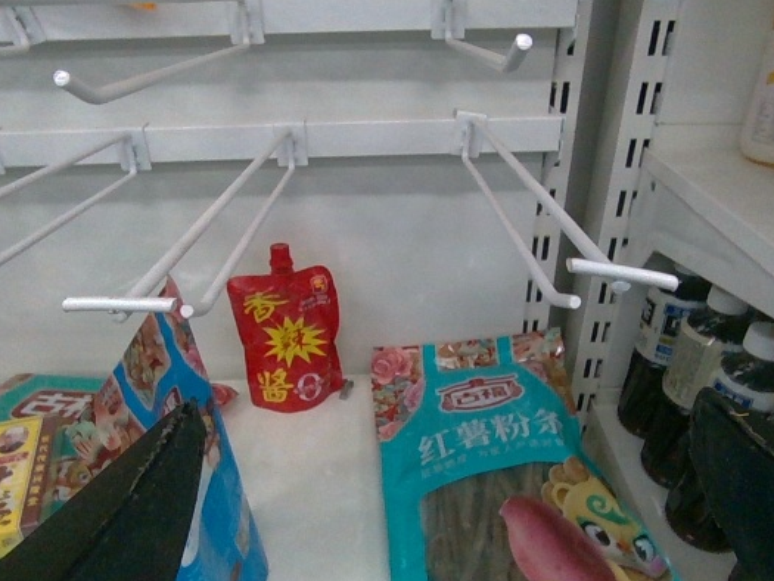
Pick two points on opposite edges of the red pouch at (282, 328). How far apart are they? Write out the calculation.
Physical span ≈ 9.3 cm
Edges: (241, 337), (338, 316)
Span in pixels = √((338 - 241)² + (337 - 316)²) = 99 px
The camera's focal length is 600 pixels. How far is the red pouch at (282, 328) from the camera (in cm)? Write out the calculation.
Depth = focal length × physical span / span in pixels = 600 × 9.3 / 99 = 56.4 cm
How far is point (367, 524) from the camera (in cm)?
47.2
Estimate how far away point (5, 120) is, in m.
0.482
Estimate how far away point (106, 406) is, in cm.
29.8
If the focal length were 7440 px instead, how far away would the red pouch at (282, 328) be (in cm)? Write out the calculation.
Depth = focal length × physical span / span in pixels = 7440 × 9.3 / 99 = 698.9 cm
